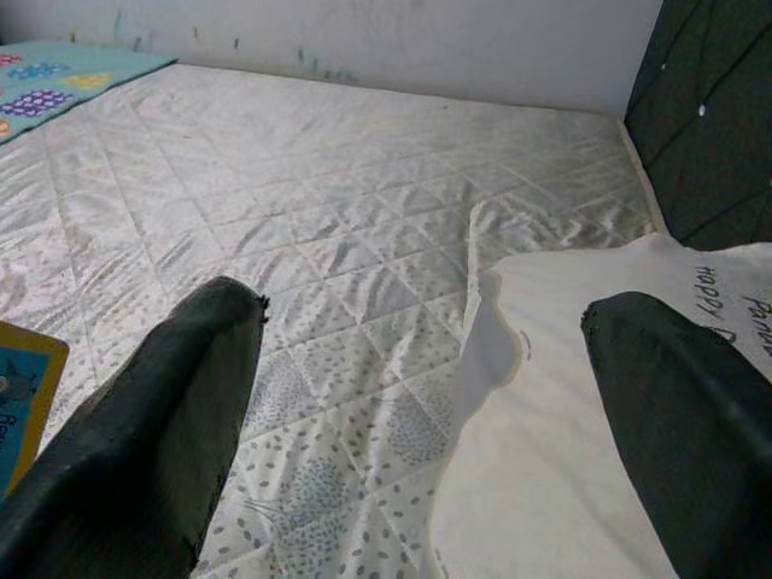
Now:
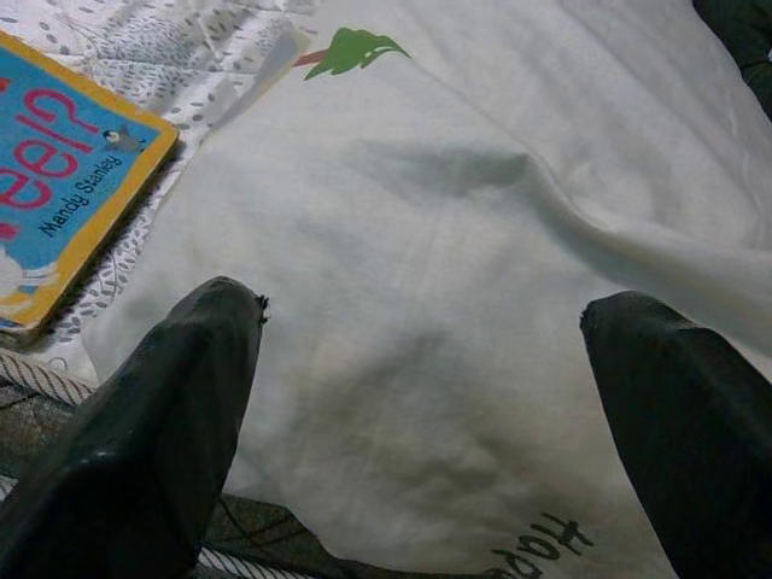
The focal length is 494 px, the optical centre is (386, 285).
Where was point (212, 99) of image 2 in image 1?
[367, 538]
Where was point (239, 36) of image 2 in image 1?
[374, 437]
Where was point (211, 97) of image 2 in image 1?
[366, 535]
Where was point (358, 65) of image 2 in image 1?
out of view
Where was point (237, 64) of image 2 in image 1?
[377, 478]
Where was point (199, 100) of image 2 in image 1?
[358, 546]
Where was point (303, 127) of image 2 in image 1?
out of view
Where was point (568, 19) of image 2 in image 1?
out of view
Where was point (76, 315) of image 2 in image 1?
out of view
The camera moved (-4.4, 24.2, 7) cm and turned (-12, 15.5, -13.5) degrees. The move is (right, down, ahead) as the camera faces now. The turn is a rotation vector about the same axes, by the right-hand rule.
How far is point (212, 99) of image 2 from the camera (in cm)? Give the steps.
Same point in image 1: (367, 538)
Lens distortion: small
Without the rotation = (367, 538) rotated by (12, -15.5, 13.5) degrees = (189, 403)
Disparity in y = 403 - 99 = 304 px
Pixels from centre = 403 - 285 = 118 px
Depth = (focal length * move down - pixels from centre * move ahead) / disparity = (494 * 24.2 - 118 * 7) / 304 = (11954.8 - 826) / 304 = 11128.8 / 304 = 36.6 cm
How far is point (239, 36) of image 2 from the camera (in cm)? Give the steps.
Same point in image 1: (374, 437)
Lens distortion: small
Without the rotation = (374, 437) rotated by (12, -15.5, 13.5) degrees = (216, 311)
Disparity in y = 311 - 36 = 275 px
Pixels from centre = 311 - 285 = 26 px
Depth = (focal length * move down - pixels from centre * move ahead) / disparity = (494 * 24.2 - 26 * 7) / 275 = (11954.8 - 182) / 275 = 11772.8 / 275 = 42.8 cm
